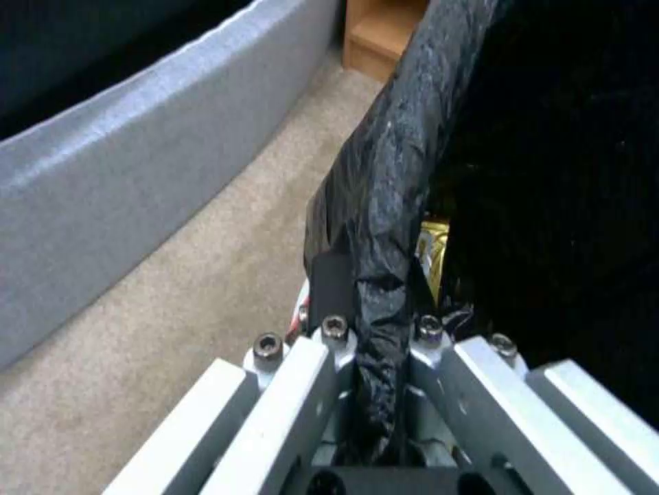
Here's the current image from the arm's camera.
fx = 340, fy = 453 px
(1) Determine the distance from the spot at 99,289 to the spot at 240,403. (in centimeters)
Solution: About 46.6cm
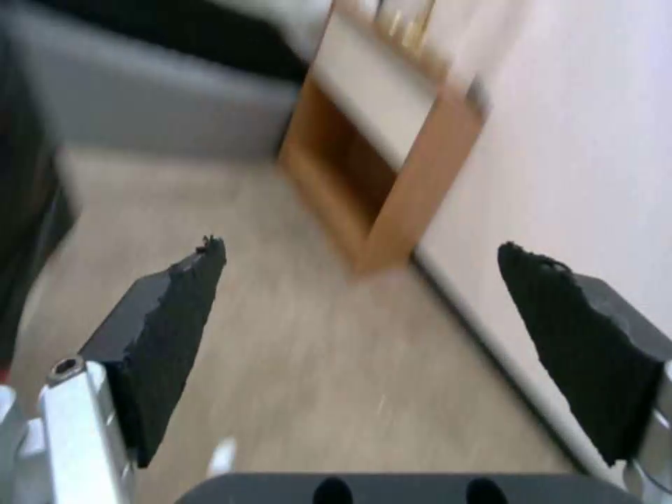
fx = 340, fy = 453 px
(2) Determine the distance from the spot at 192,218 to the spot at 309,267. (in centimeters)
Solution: About 27.5cm
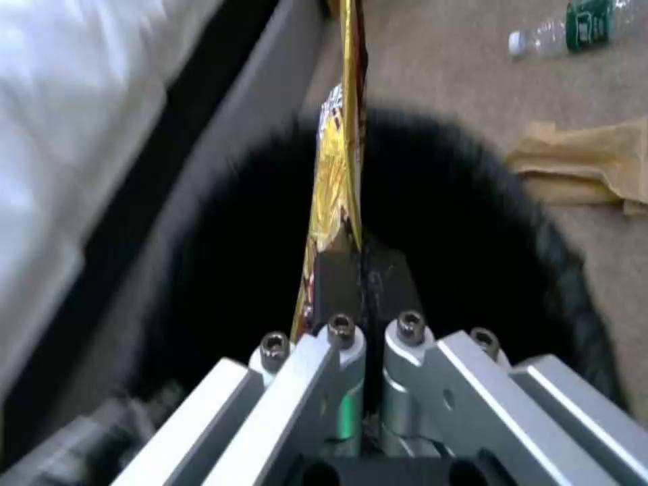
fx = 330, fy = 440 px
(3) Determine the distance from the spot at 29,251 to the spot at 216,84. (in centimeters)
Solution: About 48.4cm
